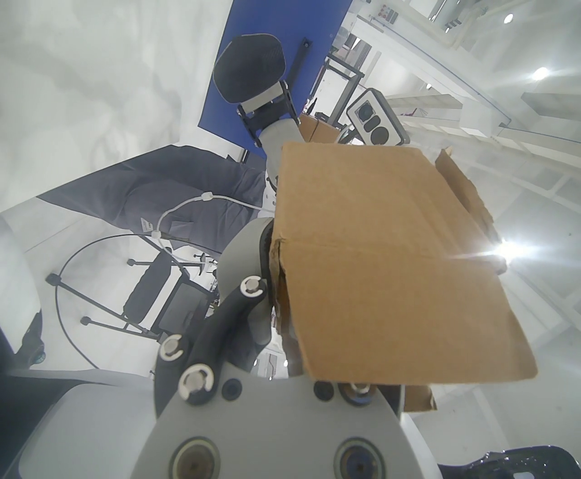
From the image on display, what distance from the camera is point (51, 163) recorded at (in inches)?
7.13

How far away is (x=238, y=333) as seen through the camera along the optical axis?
0.078 meters

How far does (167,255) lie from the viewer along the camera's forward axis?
59.39 inches

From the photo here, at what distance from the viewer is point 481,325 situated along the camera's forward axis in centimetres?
6.6

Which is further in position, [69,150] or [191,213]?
[191,213]

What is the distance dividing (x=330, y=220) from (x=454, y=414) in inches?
239.46

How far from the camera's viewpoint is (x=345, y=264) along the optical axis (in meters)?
0.075

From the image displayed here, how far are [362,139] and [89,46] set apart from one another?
0.263 metres

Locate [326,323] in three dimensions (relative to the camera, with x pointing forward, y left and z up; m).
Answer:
(0.065, -0.013, -0.025)

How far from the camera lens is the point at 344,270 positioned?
0.074m

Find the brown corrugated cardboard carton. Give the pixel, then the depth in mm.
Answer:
(385, 255), 78 mm

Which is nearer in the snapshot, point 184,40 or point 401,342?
point 401,342

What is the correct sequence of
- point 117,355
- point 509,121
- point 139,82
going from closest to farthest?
1. point 139,82
2. point 117,355
3. point 509,121

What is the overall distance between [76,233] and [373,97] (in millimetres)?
1530

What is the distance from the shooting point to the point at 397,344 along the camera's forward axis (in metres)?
0.062

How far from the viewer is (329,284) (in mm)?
71

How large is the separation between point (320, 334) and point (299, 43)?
592 mm

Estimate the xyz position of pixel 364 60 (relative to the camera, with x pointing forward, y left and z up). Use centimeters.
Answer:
(515.1, -202.7, 442.4)
